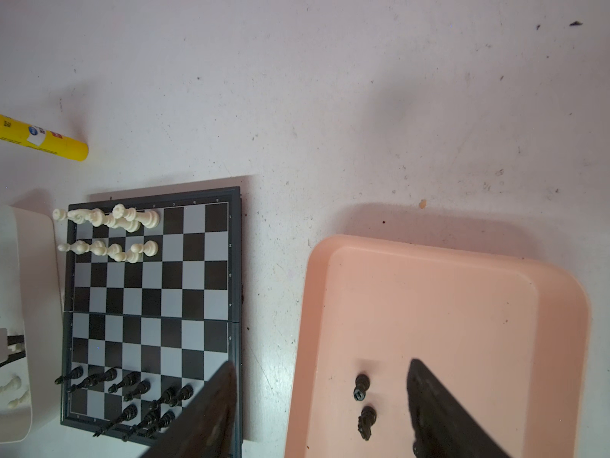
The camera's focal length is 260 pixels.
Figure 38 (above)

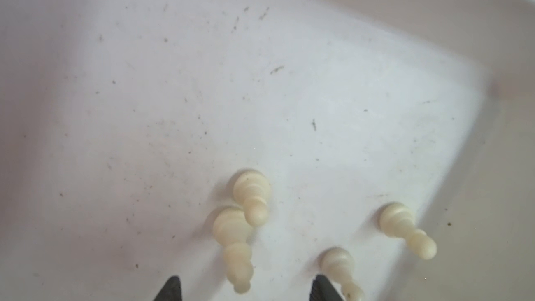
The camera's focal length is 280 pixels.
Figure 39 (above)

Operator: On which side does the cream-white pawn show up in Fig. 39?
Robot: Right.
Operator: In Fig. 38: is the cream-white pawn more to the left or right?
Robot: Left.
